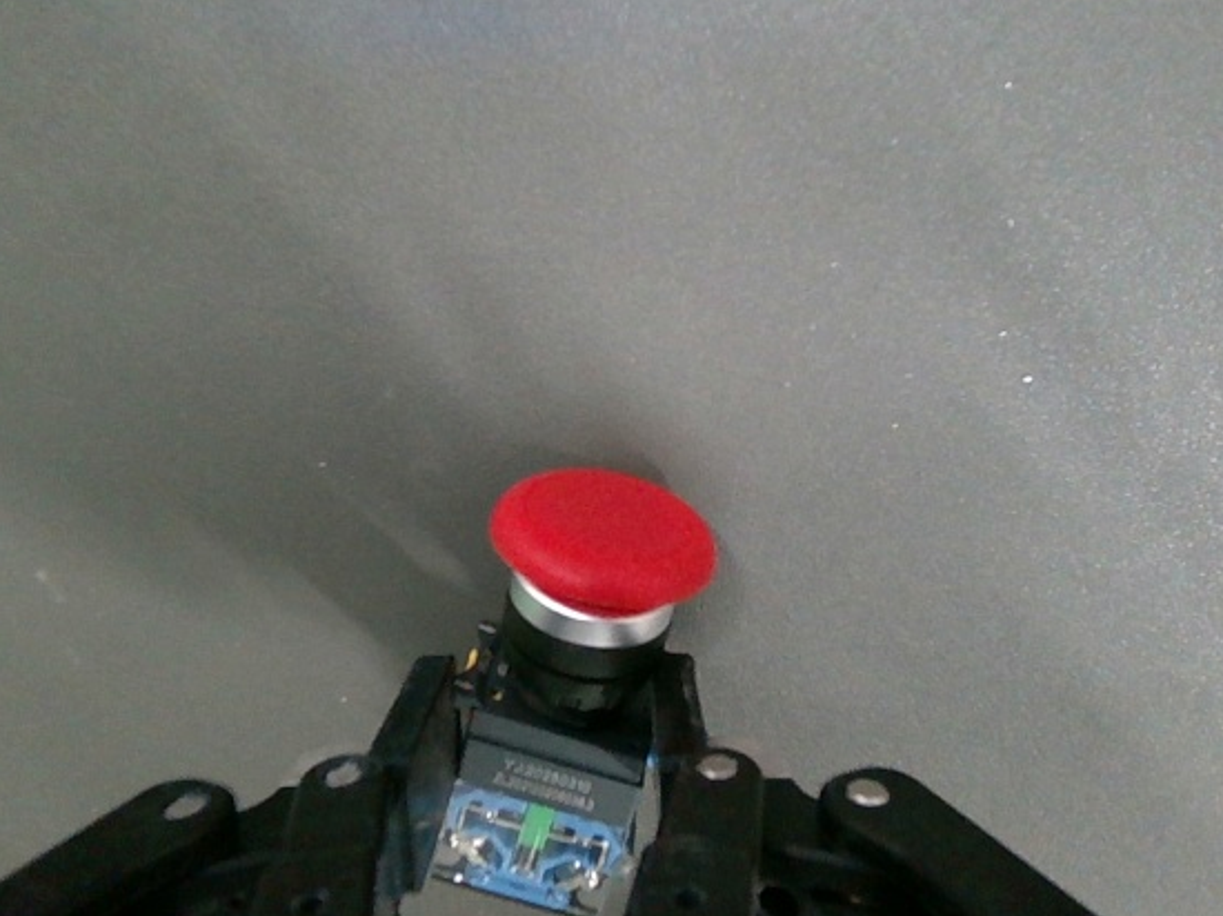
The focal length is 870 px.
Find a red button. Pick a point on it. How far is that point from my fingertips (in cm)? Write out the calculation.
Where the fingertips would meet: at (555, 742), depth ≈ 16.4 cm
Red button: at (605, 541), depth ≈ 14.1 cm
Ahead = object depth − fingertip depth = 14.1 − 16.4 = -2.3 cm
Right of the fingertips ≈ 1.0 cm
Down from the fingertips ≈ -4.2 cm
Distance = √(ahead² + right² + down²) = √((-2.3)² + 1.0² + (-4.2)²) = 4.9 cm
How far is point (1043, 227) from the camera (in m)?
0.14
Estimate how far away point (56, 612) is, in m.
0.19
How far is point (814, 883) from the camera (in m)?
0.10
